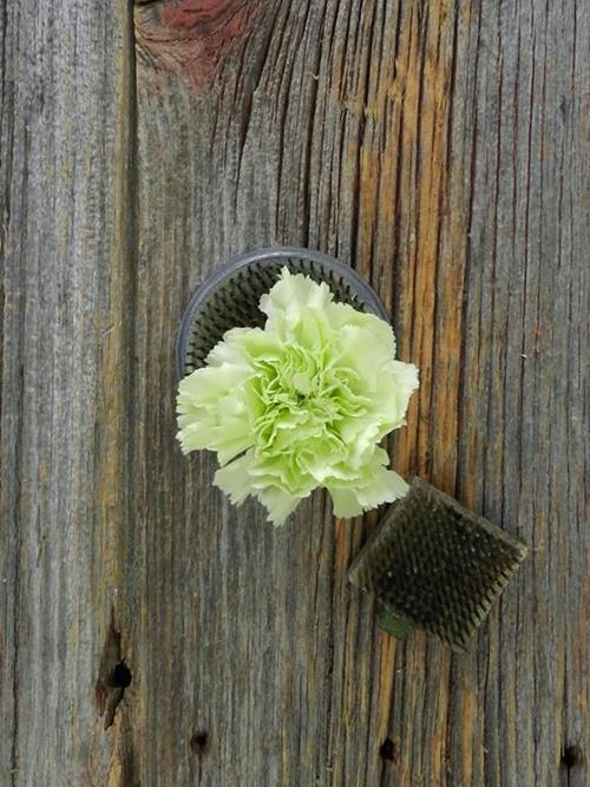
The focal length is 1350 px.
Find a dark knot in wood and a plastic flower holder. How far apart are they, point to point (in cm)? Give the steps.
Dark knot in wood: at (111, 677), depth ≈ 48.9 cm
Plastic flower holder: at (247, 294), depth ≈ 47.2 cm
Difference across the image ≈ 14.6 cm
Depth difference = 48.9 - 47.2 = 1.7 cm
Straight-line distance = sqrt(difference across the image^2 + depth difference^2) = sqrt(14.6^2 + 1.7^2) = 14.7 cm
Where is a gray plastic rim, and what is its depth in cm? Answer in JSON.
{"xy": [259, 257], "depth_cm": 47.3}
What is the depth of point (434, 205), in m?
0.483
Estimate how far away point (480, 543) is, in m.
0.480
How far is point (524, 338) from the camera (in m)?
0.485
